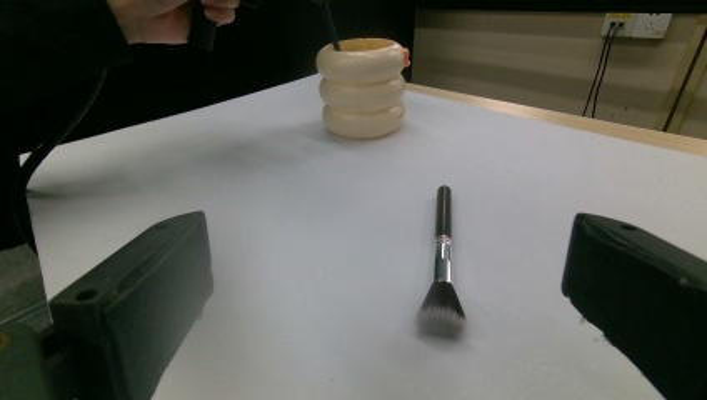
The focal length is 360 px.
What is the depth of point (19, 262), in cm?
140.7
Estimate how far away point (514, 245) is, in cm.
25.4
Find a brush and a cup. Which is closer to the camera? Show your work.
Brush: at (442, 250), depth ≈ 24.1 cm
Cup: at (362, 87), depth ≈ 39.3 cm
Compare the depths: 24.1 < 39.3
Closer to the camera: brush
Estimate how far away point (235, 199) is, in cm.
33.5
